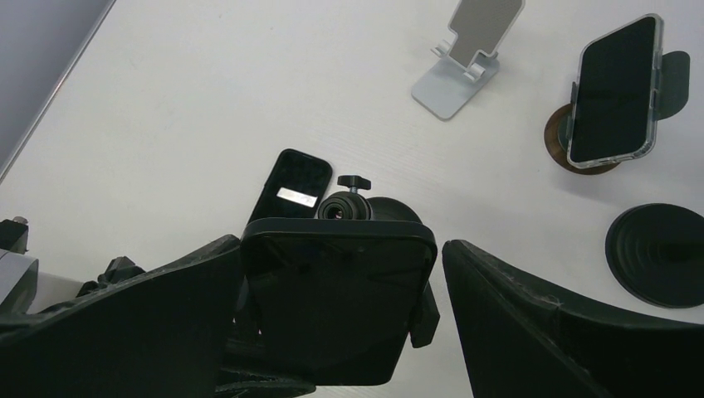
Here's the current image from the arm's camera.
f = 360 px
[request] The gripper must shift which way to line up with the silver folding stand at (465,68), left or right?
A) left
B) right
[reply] B
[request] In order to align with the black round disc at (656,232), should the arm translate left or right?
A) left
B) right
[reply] B
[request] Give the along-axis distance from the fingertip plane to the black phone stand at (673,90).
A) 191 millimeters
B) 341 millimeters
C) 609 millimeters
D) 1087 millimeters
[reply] A
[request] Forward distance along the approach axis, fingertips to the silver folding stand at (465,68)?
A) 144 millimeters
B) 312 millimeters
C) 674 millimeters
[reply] B
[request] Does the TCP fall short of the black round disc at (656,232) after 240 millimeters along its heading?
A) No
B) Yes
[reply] A
